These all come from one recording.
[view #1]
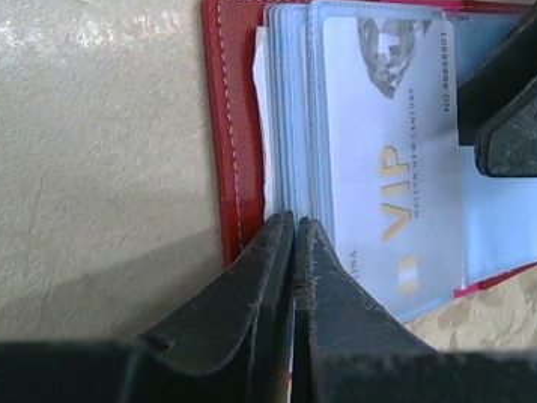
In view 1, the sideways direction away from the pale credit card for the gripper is left.
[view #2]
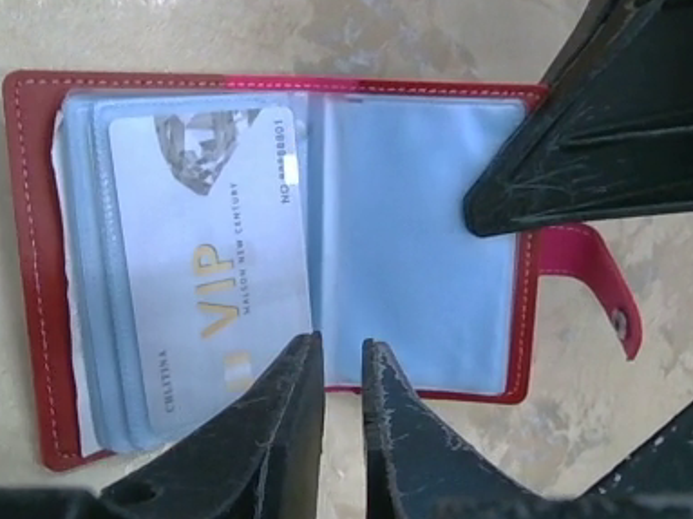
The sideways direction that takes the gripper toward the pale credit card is left.
